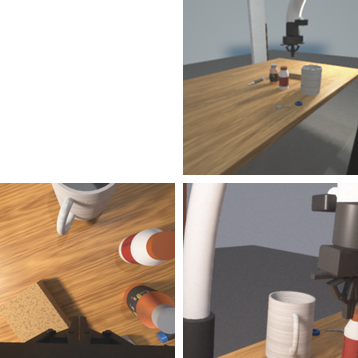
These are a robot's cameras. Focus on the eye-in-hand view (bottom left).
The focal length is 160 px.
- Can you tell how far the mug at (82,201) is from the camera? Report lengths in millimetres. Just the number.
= 168
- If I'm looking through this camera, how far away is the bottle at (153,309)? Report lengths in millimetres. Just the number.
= 191
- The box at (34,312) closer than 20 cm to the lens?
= no
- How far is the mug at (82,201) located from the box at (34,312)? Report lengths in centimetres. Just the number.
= 17.6
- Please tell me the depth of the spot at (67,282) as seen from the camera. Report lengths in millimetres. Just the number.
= 267
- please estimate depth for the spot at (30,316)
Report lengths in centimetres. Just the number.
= 24.3
